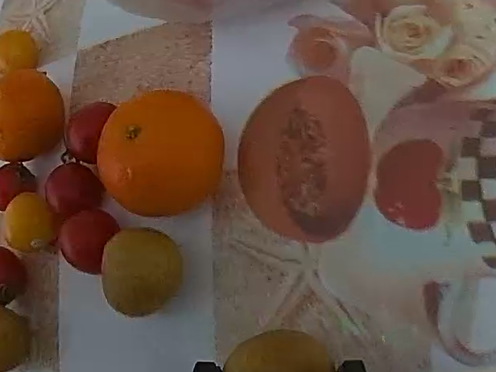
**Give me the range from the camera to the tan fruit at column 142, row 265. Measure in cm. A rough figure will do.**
14 centimetres.

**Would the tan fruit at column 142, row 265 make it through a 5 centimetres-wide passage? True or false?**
True.

